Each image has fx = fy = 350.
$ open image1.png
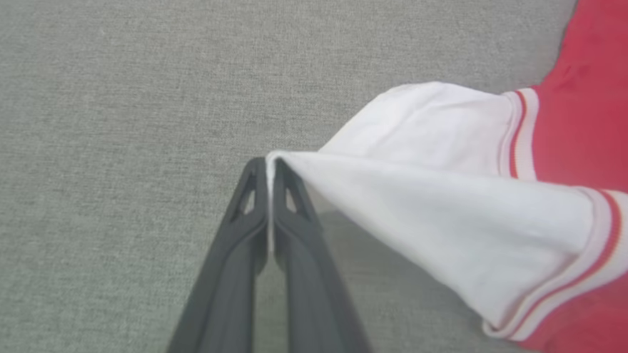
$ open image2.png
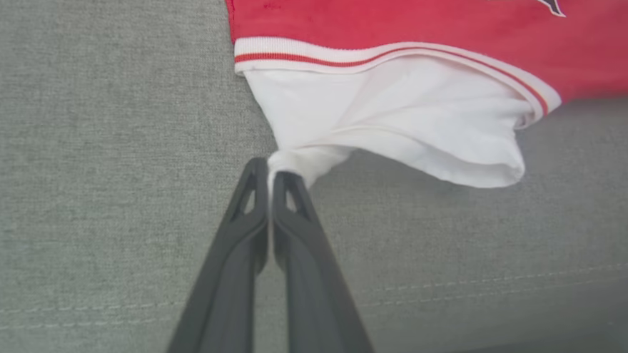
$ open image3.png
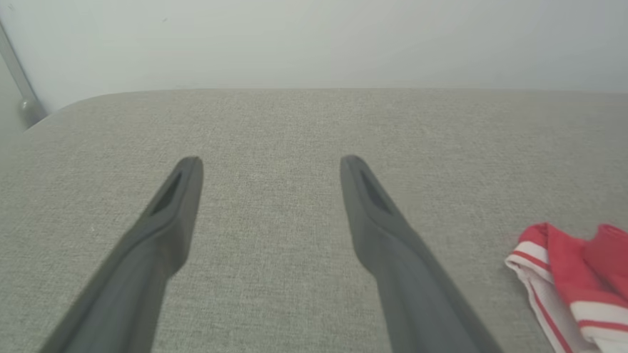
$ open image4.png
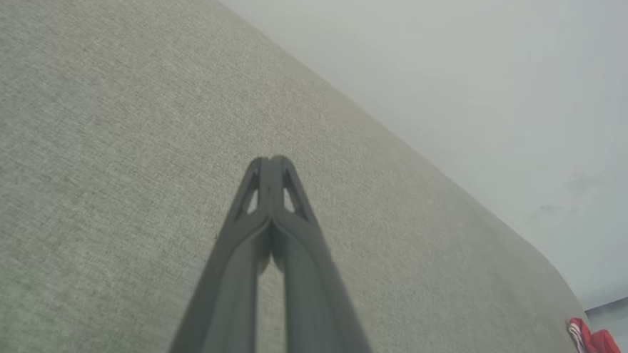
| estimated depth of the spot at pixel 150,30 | 256mm |
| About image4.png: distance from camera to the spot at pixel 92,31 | 215mm |
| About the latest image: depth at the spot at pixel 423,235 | 357mm |
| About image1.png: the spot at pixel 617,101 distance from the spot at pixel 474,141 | 100mm |
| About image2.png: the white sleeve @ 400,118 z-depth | 151mm |
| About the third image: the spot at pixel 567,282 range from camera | 186mm |
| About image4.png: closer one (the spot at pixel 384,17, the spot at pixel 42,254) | the spot at pixel 42,254 |
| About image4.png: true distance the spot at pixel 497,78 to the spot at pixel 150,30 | 602mm |
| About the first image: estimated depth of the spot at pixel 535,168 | 166mm |
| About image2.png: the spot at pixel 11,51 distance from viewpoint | 147mm |
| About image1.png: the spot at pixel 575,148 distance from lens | 176mm |
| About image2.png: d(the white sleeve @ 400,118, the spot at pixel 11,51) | 185mm |
